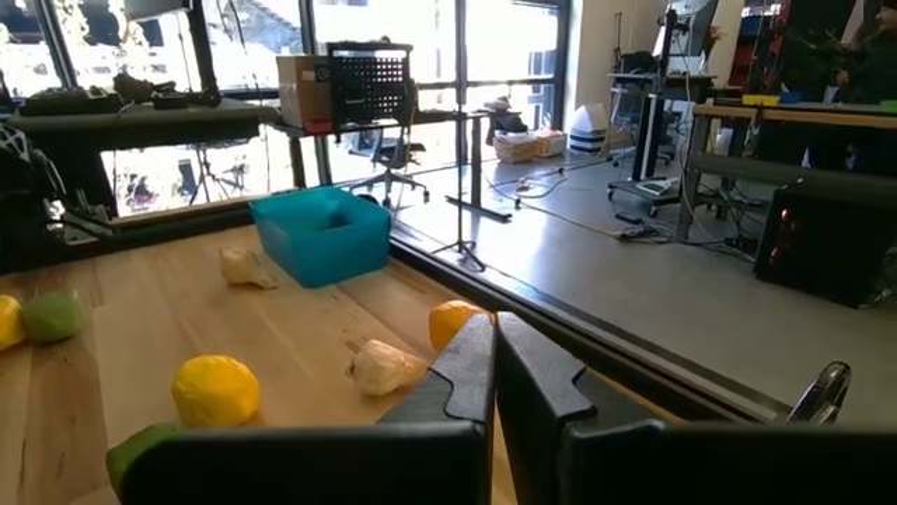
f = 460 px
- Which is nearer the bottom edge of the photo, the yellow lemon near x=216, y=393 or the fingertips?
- the yellow lemon near x=216, y=393
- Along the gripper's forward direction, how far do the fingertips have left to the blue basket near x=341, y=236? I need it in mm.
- 375 millimetres
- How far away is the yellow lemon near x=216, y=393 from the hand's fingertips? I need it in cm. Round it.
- 26 centimetres
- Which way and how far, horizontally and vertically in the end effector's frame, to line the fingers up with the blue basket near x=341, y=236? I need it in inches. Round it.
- left 5 inches / down 4 inches
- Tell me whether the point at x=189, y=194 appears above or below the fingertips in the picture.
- above
